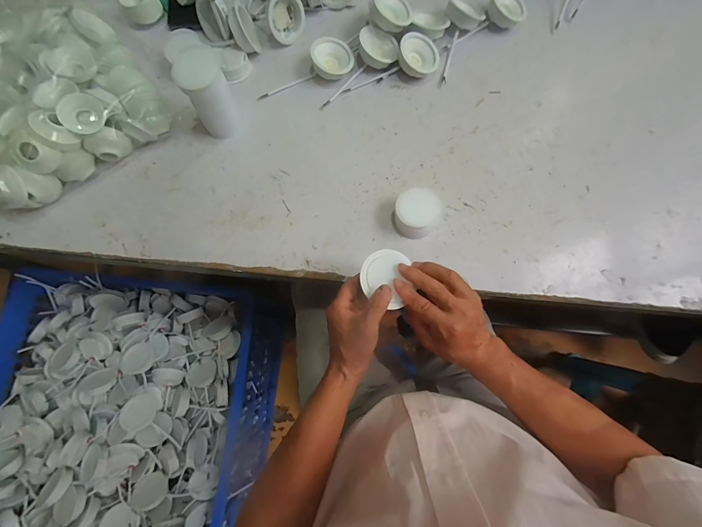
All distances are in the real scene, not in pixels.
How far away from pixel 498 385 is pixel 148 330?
788mm

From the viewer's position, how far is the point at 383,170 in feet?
1.619

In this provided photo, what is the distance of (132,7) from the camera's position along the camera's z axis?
21.16 inches

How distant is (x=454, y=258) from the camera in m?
0.457

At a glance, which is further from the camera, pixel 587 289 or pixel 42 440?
pixel 42 440

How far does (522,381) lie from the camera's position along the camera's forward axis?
1.160 ft

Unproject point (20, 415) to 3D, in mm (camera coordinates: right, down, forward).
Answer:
(-776, 356, 726)

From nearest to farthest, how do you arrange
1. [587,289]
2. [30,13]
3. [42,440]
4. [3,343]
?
1. [587,289]
2. [30,13]
3. [42,440]
4. [3,343]

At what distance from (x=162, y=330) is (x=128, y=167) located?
45.8 centimetres

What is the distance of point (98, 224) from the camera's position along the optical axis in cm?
47.8

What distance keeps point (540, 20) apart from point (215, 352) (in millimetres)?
989

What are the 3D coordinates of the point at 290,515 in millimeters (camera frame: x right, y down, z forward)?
(-60, 247, 303)

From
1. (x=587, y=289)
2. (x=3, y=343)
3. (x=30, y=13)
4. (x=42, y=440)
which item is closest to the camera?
(x=587, y=289)

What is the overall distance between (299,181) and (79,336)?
28.69 inches

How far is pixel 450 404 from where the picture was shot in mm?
367

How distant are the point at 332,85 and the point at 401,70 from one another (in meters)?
0.120

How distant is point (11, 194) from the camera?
1.418 feet

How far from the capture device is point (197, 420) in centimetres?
74.3

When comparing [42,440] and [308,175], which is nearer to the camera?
[308,175]

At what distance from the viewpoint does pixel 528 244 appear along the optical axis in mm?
462

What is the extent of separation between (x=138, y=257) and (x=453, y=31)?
0.645 metres

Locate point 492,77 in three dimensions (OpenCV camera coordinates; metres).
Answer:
(0.244, -0.321, 0.535)

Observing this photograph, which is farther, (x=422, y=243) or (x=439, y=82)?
(x=439, y=82)
